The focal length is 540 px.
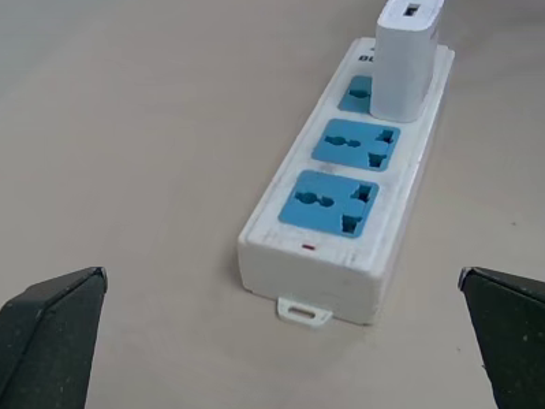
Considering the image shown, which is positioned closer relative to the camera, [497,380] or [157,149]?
[497,380]

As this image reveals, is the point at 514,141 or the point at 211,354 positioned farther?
the point at 514,141

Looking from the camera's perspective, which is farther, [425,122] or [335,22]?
[335,22]

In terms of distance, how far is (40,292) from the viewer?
80 millimetres

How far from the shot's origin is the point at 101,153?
0.300m

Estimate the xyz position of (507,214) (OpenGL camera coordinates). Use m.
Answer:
(0.106, -0.005, -0.251)

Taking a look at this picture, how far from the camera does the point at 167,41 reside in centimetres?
39.5

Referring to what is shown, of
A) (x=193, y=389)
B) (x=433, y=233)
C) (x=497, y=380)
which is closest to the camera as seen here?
(x=497, y=380)

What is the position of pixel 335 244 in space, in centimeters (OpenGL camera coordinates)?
(2.2, -1.5, -19.7)

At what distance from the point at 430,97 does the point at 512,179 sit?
0.056 m

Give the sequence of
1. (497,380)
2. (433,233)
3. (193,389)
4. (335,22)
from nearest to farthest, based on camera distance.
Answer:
(497,380), (193,389), (433,233), (335,22)

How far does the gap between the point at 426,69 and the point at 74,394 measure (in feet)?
0.674

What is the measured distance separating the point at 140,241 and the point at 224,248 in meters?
0.040

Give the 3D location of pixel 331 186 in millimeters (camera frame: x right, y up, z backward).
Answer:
(23, 7, -219)

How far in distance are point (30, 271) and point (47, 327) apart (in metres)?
0.183

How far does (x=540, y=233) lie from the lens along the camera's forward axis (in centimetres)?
24.2

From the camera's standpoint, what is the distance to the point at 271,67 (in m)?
0.357

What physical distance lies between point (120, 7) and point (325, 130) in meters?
0.276

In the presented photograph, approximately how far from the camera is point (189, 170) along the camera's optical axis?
28.5cm

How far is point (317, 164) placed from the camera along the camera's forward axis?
9.11 inches

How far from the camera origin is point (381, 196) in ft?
0.706

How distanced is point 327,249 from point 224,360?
0.057m

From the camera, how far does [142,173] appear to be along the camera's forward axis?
0.935 ft
